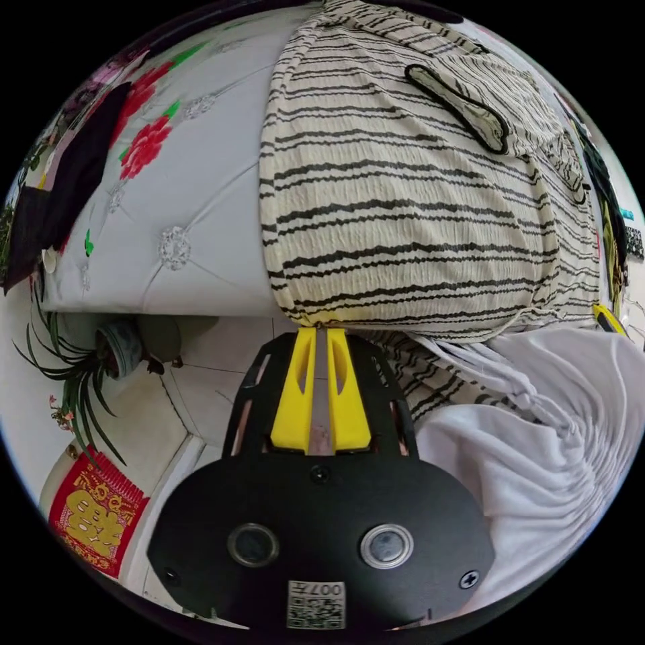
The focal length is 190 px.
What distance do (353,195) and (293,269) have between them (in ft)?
0.186

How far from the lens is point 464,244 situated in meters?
0.094

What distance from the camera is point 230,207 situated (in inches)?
3.69

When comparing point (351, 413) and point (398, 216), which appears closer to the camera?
point (351, 413)

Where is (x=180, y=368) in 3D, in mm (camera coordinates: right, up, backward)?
(-934, -266, -1006)

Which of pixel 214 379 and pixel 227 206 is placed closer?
pixel 227 206

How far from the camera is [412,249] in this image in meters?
0.098

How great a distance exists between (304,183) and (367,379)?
0.111 metres

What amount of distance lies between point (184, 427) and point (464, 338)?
6.684 feet

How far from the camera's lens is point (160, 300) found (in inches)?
4.86

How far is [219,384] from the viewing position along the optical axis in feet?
3.335

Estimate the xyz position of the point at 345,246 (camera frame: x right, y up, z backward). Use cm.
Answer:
(1.2, 4.5, -9.9)

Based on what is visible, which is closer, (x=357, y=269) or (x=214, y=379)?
(x=357, y=269)

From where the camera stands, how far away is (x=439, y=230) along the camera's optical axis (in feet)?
0.303

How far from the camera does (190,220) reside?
9.5cm

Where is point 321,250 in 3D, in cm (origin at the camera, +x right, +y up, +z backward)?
(-0.1, 4.3, -10.1)

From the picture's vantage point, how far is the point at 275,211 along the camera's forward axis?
0.095 meters

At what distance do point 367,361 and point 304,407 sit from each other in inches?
1.60

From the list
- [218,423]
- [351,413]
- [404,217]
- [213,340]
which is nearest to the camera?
[351,413]

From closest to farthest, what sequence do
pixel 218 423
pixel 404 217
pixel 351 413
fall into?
1. pixel 351 413
2. pixel 404 217
3. pixel 218 423

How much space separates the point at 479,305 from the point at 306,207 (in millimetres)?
136

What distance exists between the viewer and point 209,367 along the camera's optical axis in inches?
38.38

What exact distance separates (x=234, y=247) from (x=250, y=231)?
0.046 feet
